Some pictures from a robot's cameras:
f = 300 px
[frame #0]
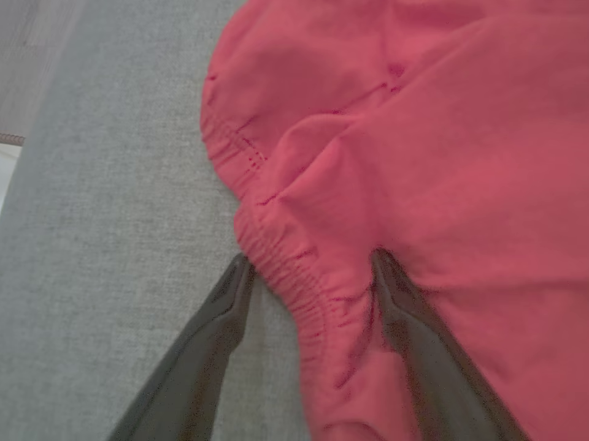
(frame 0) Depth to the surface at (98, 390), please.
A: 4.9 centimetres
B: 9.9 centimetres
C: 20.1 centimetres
B
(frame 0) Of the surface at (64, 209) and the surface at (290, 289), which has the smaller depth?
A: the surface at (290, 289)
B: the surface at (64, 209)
A
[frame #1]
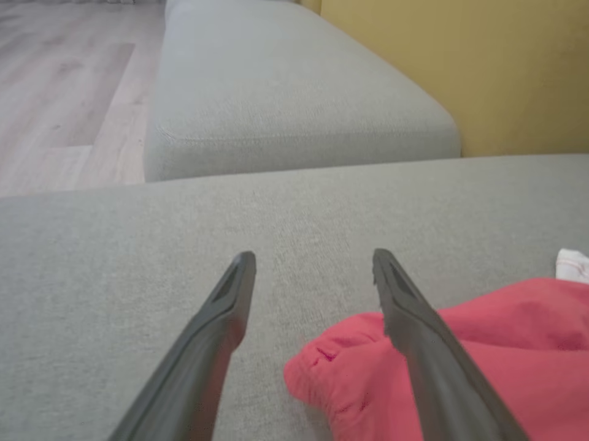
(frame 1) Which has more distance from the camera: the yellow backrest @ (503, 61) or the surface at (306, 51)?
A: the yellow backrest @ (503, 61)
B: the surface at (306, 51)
B
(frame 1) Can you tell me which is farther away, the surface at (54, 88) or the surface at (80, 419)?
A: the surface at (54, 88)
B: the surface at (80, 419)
A
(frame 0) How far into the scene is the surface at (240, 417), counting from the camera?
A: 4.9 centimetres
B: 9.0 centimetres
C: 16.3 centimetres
B
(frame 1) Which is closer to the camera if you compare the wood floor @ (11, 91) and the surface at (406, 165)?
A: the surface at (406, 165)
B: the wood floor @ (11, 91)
A
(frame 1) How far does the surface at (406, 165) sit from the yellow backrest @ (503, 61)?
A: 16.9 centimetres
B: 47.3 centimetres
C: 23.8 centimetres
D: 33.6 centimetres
D
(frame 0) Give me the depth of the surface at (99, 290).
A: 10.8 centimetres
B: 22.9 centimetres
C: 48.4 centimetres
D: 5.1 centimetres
A
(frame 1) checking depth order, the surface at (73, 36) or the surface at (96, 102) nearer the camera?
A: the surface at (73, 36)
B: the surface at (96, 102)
B
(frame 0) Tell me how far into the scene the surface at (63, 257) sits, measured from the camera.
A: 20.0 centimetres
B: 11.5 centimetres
B
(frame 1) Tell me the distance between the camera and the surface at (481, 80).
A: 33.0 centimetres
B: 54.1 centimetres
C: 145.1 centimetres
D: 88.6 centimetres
B
